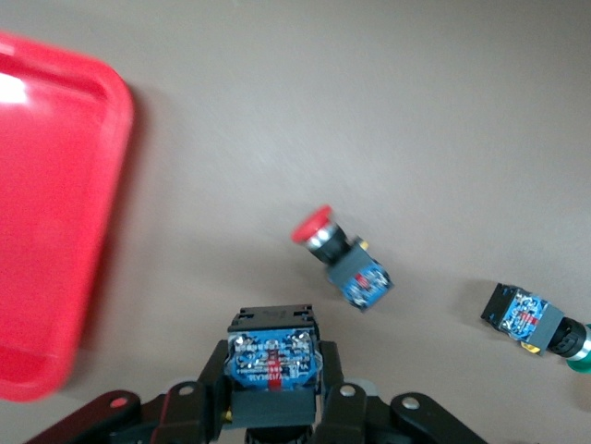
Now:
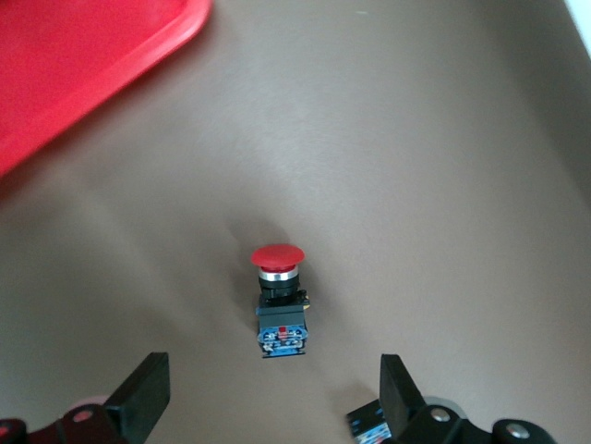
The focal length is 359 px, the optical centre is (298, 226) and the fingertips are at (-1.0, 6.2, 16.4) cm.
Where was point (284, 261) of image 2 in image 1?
[315, 221]
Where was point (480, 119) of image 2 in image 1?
out of view
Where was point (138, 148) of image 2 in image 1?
[157, 223]
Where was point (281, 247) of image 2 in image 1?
[310, 216]
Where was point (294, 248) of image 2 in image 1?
[318, 207]
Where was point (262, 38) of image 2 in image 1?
[182, 80]
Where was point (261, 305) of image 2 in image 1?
[328, 271]
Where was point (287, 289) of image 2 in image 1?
[339, 243]
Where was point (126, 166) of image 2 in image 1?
[159, 241]
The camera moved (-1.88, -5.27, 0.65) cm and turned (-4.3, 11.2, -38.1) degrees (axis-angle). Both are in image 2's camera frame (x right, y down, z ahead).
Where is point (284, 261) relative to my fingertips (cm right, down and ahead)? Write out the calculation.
Match in image 1: (315, 221)
Lens distortion: small
Without the rotation = (315, 221) rotated by (4.3, -11.2, 38.1) degrees = (258, 185)
Shift in y = 185 - 261 = -76 px
Pixels from centre = 185 - 226 = -41 px
Depth = (focal length * move down - pixels from centre * move ahead) / shift = (359 * (-5.27) - (-41) * 0.65) / (-76) = (-1891.93 - (-26.65)) / (-76) = -1865.28 / (-76) = 24.5 cm
Right of the camera = (x - centre x) * depth / focal length = (284 - 298) * 24.5 / 359 = -1.0 cm
Down from the camera = (y - centre y) * depth / focal length = (261 - 226) * 24.5 / 359 = 2.4 cm
From the fingertips = (right, down, depth) - fingertips = (-1.0, 2.4, 24.5) - (-1.0, 6.2, 16.4) = (0.0, -3.8, 8.1) cm
Is that point where the fingertips would close? no
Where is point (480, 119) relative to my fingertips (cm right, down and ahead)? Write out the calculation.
Match in image 1: out of view, so can't triangulate
Depth ~ 27.7 cm
Right of the camera ~ 14.2 cm
Down from the camera ~ -8.3 cm
From the fingertips = (right, down, depth) - fingertips = (14.2, -8.3, 27.7) - (-1.0, 6.2, 16.4) = (15.2, -14.5, 11.3) cm
Is that point where the fingertips would close? no
